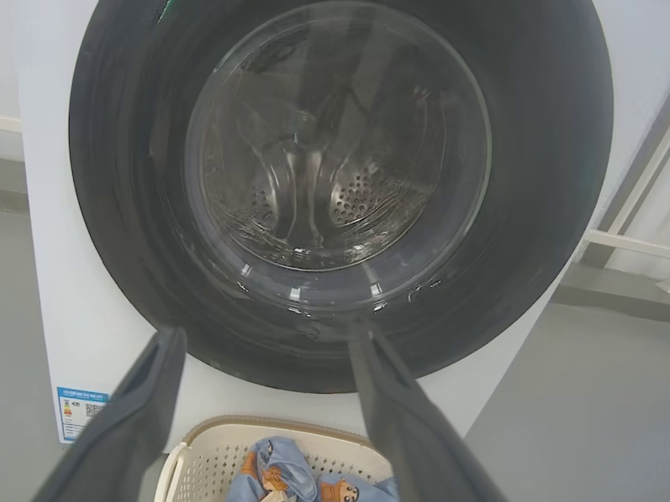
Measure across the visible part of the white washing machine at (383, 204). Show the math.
Actual span ~ 53.0 cm
Opposite edges: (29, 204), (596, 204)
Span in the image = 596 - 29 = 567 px
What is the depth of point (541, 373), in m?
0.96
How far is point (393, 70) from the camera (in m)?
0.38
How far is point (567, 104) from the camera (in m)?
0.33
